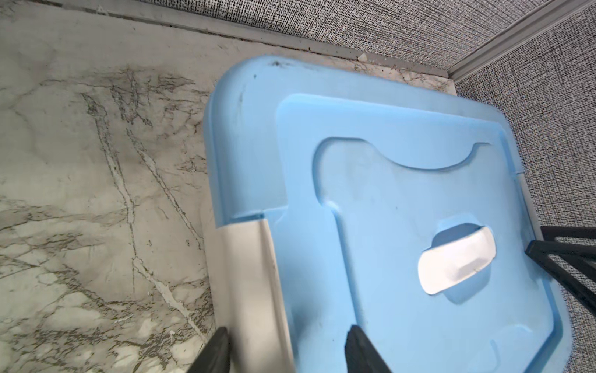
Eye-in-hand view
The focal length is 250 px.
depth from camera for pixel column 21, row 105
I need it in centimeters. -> About 20.3 centimeters from the camera.
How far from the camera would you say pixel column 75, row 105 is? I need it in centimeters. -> Maybe 22.3 centimeters.
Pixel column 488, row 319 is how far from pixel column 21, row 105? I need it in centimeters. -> That's roughly 40.4 centimeters.
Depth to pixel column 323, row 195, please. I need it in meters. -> The camera is 0.121 meters from pixel column 323, row 195.
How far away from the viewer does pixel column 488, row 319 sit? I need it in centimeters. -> Looks like 18.0 centimeters.
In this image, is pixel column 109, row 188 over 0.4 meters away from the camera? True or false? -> false
